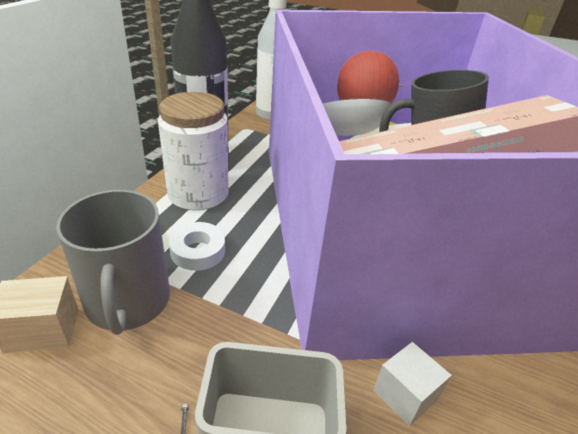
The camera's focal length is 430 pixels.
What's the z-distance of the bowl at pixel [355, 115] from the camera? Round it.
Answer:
around 51 centimeters
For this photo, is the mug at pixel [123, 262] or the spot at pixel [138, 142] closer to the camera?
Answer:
the mug at pixel [123, 262]
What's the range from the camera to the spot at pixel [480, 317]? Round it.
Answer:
around 39 centimeters
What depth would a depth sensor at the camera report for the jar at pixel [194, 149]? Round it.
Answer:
around 51 centimeters
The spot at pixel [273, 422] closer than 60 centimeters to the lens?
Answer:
yes
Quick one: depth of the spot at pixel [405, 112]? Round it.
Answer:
around 70 centimeters
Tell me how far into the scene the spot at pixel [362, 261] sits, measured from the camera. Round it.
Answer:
around 33 centimeters
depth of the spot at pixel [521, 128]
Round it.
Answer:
around 37 centimeters
